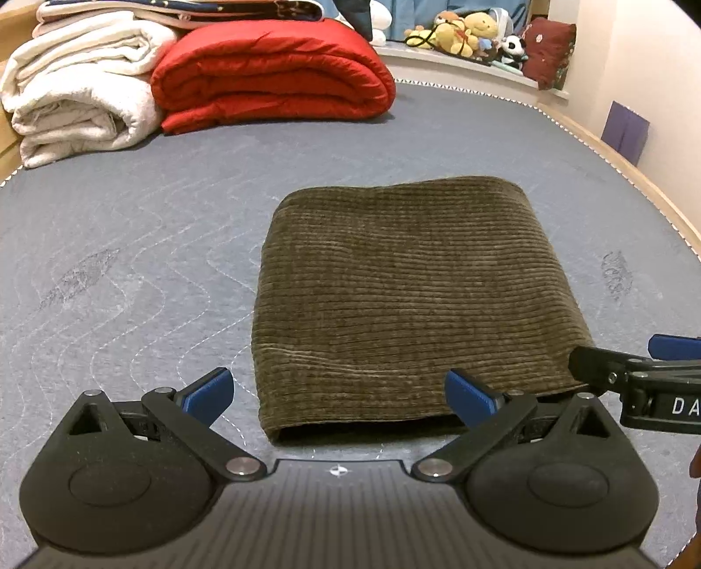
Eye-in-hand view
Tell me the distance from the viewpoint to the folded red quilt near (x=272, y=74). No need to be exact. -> roughly 63 cm
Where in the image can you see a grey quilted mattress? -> (x=131, y=244)
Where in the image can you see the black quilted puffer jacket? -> I can't answer that: there isn't a black quilted puffer jacket in the photo.
